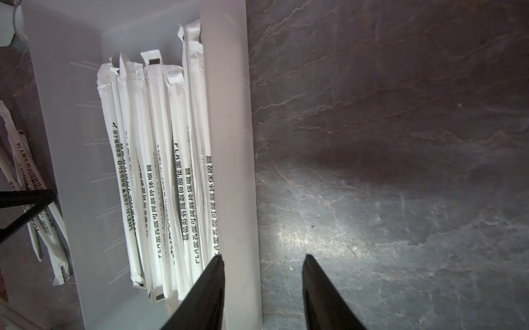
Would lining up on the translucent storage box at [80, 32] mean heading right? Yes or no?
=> No.
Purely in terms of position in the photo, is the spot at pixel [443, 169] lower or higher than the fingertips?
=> Higher.
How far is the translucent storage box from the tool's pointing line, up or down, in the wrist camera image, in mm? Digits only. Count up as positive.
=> 113
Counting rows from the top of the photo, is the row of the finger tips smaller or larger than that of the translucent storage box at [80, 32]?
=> Larger.
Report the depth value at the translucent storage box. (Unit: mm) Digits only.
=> 182
